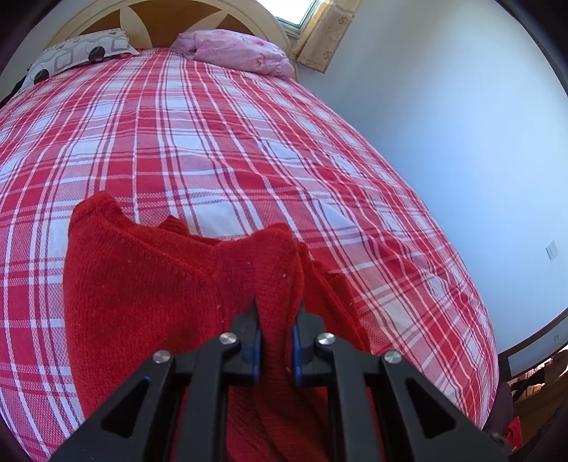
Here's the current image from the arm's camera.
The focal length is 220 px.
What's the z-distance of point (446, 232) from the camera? about 1.085 metres
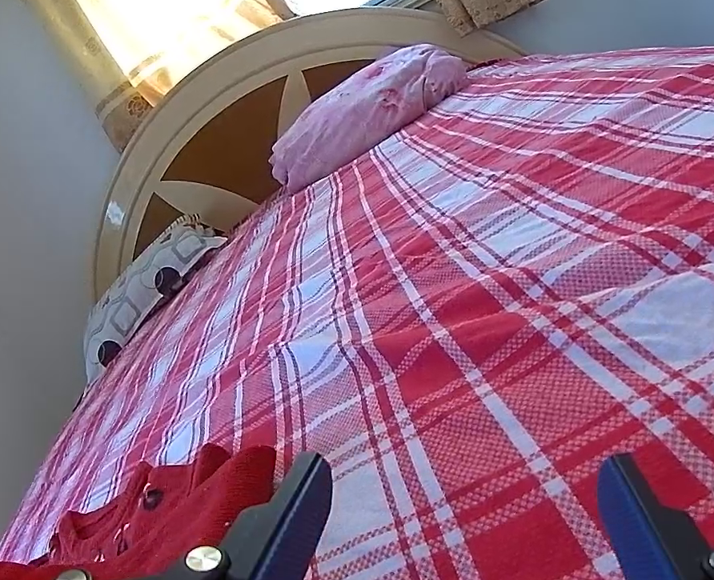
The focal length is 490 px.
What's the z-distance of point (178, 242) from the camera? about 1.393 metres
